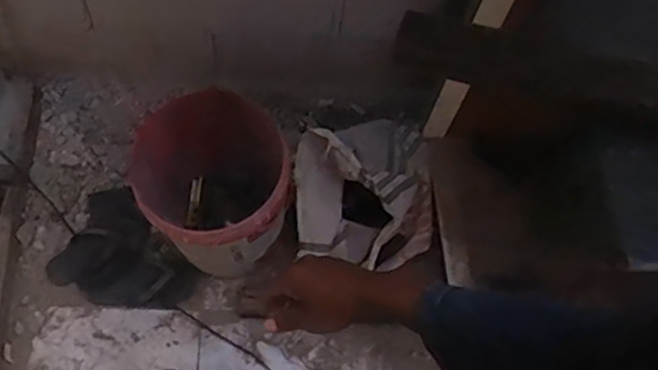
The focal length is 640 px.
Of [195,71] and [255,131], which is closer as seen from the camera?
[255,131]

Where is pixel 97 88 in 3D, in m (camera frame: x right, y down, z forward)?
(-0.626, -0.262, 1.669)

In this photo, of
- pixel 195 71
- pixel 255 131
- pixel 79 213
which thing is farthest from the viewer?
pixel 195 71

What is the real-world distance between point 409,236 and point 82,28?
37.04 inches

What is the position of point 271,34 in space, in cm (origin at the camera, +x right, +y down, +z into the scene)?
(-14.8, -38.5, 162.8)

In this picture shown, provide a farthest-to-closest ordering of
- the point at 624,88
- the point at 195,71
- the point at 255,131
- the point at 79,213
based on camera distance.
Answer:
the point at 195,71 → the point at 79,213 → the point at 255,131 → the point at 624,88

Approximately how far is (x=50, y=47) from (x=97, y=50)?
11.8 centimetres

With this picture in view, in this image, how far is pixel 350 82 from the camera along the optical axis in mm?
1708

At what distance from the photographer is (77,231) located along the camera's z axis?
4.873 ft

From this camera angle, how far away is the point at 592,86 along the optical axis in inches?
31.73

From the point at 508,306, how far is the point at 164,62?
1.334 metres

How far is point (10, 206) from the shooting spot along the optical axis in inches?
58.93

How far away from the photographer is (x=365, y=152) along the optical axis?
1619 mm

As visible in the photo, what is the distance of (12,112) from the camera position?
5.112 ft

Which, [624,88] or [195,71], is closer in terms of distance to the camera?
[624,88]

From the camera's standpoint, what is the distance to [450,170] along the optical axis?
4.955 ft

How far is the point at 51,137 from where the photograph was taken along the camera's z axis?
158.9 centimetres

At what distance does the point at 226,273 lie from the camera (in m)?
1.474

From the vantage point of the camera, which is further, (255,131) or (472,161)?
(472,161)

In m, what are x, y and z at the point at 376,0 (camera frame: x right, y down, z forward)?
(0.103, -0.408, 1.429)

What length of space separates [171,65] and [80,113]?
0.277 m

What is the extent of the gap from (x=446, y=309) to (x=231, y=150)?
2.863 ft

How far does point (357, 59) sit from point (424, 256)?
0.518 meters
